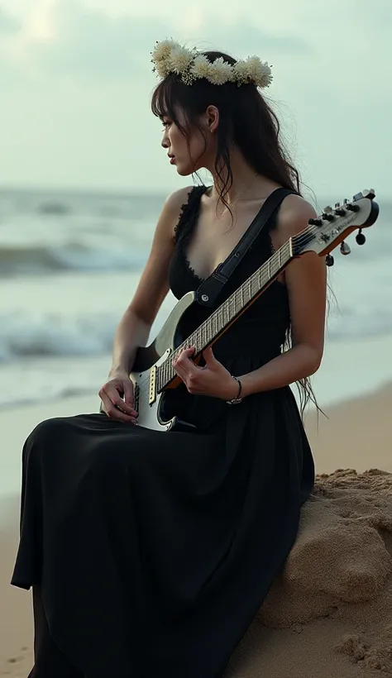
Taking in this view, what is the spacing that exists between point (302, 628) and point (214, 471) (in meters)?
0.42

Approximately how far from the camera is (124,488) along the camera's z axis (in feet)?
6.81

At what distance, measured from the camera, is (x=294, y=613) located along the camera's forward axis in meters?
2.15

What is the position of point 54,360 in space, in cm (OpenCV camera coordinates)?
(-89, 13, 578)

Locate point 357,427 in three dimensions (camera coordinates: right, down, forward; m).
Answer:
(0.81, 0.44, 4.59)

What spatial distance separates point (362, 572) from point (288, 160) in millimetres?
1165

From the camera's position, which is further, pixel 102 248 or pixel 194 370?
pixel 102 248

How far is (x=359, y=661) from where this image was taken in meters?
2.01

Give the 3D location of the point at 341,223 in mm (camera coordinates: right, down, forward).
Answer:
(295, -233, 1855)

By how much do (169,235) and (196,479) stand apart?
905 mm

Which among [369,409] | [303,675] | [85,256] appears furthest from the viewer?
[85,256]

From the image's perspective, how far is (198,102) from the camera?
2.49 m

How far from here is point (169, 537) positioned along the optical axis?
2.11 metres

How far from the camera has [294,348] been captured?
2.36m

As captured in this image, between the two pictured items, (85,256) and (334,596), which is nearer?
(334,596)

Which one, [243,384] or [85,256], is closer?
[243,384]

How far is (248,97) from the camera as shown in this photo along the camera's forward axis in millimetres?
2529

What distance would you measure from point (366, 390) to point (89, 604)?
343cm

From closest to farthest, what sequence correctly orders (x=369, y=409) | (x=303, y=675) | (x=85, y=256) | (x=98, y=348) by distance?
1. (x=303, y=675)
2. (x=369, y=409)
3. (x=98, y=348)
4. (x=85, y=256)

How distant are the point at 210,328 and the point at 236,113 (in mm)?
654

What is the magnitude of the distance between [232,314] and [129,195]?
17.8m

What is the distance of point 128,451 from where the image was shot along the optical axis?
212 centimetres

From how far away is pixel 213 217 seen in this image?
2.66 metres
